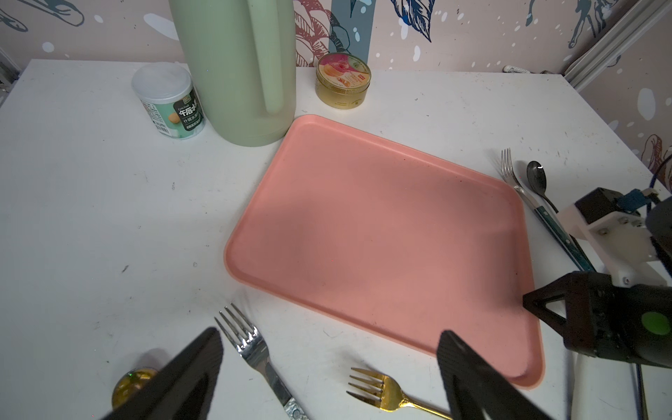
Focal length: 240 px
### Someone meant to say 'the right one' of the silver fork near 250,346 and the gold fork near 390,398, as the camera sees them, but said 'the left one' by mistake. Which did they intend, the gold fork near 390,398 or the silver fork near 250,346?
The gold fork.

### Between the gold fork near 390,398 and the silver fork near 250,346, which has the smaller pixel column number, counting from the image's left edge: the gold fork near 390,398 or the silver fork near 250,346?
The silver fork.

